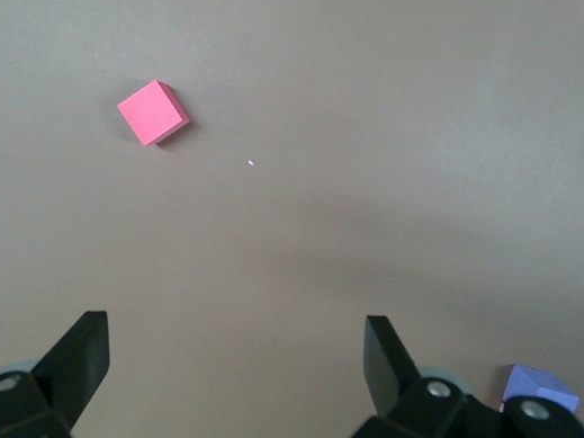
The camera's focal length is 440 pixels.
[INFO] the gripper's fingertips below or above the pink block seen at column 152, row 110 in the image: Below
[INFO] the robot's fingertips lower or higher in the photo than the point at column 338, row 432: Higher
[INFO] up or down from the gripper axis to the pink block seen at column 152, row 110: Up
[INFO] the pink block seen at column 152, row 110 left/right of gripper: Left
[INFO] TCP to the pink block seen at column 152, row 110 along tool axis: 39.9 cm
